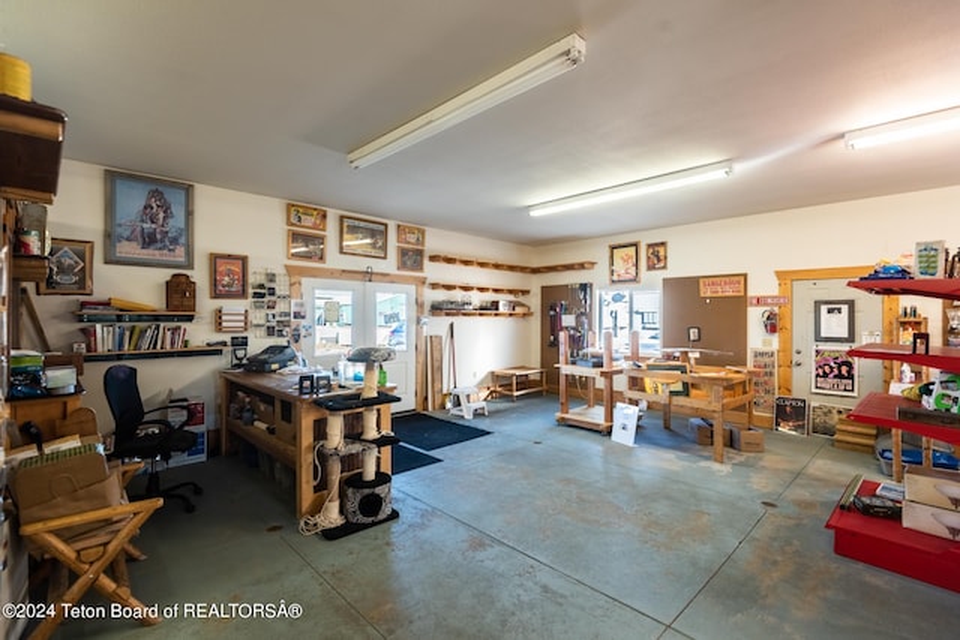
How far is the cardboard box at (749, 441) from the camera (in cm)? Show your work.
Opposite edges: (730, 438), (764, 438)
Actual span ≈ 39.2 cm
Span in pixels = 764 - 730 = 34 px
Focal length ≈ 420 px
Depth = focal length * actual span / span in pixels = 420 * 39.2 / 34 = 484.2 cm
